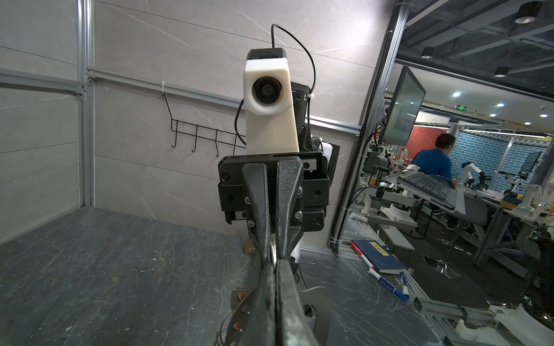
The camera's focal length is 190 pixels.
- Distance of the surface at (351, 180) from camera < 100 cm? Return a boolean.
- true
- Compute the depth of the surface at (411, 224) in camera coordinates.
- 117.4 cm
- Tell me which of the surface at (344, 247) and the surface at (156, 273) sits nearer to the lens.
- the surface at (156, 273)
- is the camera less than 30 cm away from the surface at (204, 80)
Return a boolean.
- false
